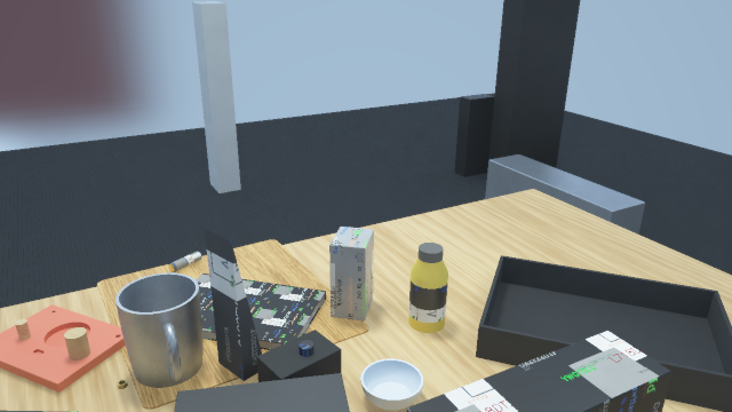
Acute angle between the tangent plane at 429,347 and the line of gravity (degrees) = 90
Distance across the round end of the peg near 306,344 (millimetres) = 16
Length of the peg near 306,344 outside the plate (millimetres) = 10
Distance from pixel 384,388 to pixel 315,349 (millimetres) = 86
